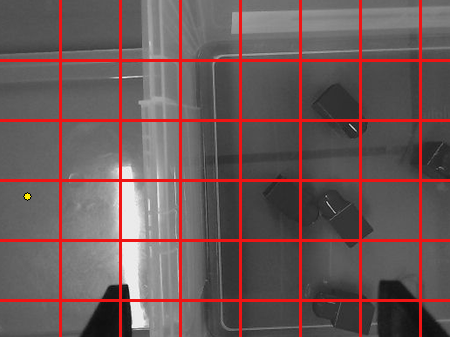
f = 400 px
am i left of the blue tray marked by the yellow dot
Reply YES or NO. NO
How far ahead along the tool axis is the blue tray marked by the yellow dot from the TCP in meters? 0.271
